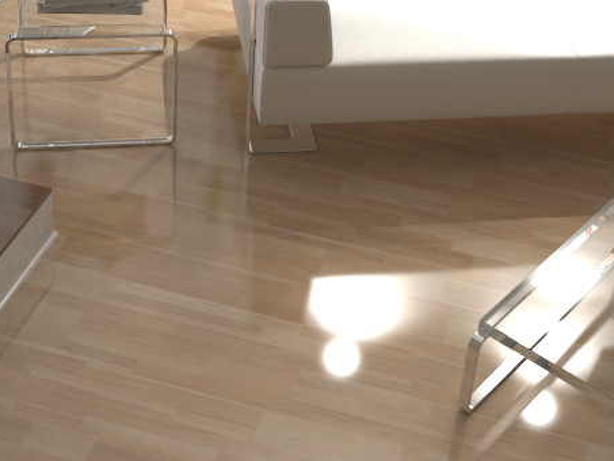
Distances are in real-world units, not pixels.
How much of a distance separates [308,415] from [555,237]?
93cm

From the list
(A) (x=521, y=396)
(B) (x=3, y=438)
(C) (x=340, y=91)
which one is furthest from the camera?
(C) (x=340, y=91)

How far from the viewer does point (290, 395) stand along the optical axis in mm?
2748

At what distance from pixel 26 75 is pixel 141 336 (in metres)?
1.22

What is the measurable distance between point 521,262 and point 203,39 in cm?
140

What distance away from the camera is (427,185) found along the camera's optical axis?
3.39 m

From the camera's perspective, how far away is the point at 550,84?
3.29m

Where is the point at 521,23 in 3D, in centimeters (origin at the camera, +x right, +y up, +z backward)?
(61, 59, -334)

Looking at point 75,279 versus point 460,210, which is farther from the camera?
point 460,210

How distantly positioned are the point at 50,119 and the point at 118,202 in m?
0.45

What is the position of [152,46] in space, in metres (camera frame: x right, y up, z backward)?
(-0.51, 0.60, -3.87)

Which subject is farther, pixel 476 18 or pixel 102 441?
pixel 476 18

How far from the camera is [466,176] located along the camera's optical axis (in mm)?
3429

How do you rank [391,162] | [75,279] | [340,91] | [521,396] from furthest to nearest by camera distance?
[391,162]
[340,91]
[75,279]
[521,396]

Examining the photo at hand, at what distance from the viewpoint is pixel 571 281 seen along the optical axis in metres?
2.72

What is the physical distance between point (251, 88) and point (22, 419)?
1.12 m

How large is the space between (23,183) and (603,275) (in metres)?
1.43

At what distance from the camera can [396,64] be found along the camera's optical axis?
3.17m

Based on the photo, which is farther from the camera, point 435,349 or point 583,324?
point 435,349

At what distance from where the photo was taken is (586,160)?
353 centimetres

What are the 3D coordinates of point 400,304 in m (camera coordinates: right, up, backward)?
(0.23, -0.18, -3.00)

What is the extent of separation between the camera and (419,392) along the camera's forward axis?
2.78 metres

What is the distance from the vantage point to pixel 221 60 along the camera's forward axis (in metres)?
3.85
